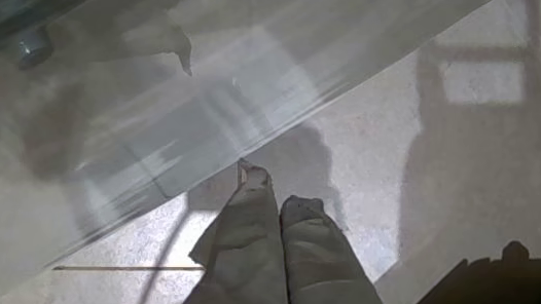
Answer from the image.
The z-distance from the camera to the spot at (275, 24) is 648mm.
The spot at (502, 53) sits 681mm from the camera.
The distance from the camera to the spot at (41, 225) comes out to 629mm.
